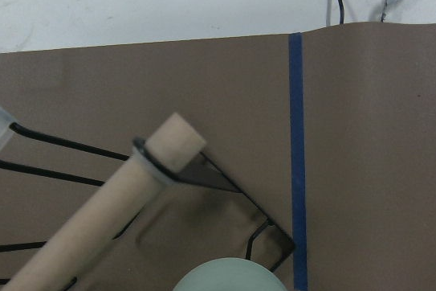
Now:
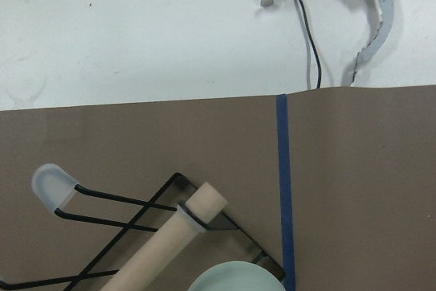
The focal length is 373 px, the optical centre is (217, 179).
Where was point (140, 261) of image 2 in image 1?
[79, 224]
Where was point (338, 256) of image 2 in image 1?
[358, 227]
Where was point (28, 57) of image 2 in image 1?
[13, 2]
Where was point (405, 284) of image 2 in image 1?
out of view
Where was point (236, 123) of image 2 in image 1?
[240, 68]
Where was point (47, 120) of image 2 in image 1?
[24, 65]
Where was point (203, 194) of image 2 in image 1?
[170, 130]
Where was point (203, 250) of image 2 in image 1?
[199, 217]
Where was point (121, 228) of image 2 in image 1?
hidden
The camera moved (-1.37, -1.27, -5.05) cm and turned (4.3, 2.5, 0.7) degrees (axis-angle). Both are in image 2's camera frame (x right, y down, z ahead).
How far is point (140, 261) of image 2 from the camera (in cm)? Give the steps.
In image 1: (79, 224)
Lens distortion: small
With the camera's turn undone = (79, 224) rotated by (-4.3, -2.5, -0.7) degrees = (59, 256)
Disparity in x = 59 - 140 = -81 px
Pixels from centre = 59 - 217 = -158 px
Depth = (focal length × move right - pixels from centre × move ahead) / disparity = (373 × (-1.37) - (-158) × (-5.05)) / (-81) = (-511.01 - 797.9) / (-81) = -1308.91 / (-81) = 16.2 cm
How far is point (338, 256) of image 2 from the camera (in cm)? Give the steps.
In image 1: (358, 227)
Lens distortion: small
With the camera's turn undone = (358, 227) rotated by (-4.3, -2.5, -0.7) degrees = (342, 253)
Disparity in x = 342 - 338 = 4 px, too small to triangulate
Estimated depth ≈ 32.5 cm
